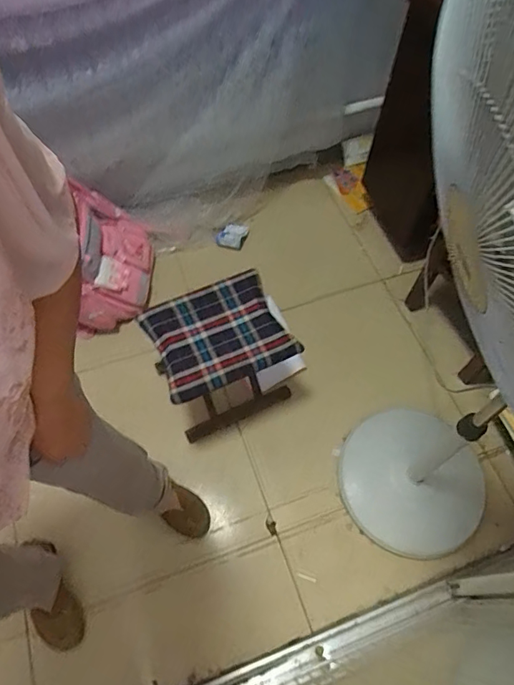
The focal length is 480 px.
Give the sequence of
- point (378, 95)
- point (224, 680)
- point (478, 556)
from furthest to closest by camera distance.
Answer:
1. point (378, 95)
2. point (478, 556)
3. point (224, 680)

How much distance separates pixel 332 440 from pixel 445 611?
0.459m

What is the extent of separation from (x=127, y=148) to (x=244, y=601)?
1209 mm

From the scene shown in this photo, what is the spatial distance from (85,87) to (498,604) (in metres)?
1.488

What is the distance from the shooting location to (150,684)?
41.17 inches

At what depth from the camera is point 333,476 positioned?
4.138 feet

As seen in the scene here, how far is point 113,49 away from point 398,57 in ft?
2.414

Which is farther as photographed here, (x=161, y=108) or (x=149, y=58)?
(x=161, y=108)

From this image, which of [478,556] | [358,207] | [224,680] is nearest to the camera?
[224,680]

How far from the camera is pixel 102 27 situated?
107.2 cm

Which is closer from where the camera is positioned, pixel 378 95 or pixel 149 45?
pixel 149 45

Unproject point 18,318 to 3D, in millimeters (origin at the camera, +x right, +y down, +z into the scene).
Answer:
(-133, -13, 267)

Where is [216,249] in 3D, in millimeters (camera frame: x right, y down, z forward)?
(-140, -317, 1644)

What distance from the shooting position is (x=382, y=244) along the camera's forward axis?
1660 millimetres

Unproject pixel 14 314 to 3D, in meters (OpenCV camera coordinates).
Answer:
(-0.133, -0.016, 0.264)

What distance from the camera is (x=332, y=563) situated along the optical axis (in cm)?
116.7

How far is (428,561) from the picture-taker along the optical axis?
114.7cm

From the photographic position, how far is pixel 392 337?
1428mm

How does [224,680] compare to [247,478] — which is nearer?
[224,680]

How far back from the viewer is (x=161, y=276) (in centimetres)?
163.5

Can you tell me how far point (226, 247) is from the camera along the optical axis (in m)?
1.619

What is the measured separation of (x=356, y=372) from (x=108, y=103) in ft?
3.158

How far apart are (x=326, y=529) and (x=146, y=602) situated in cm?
46.3
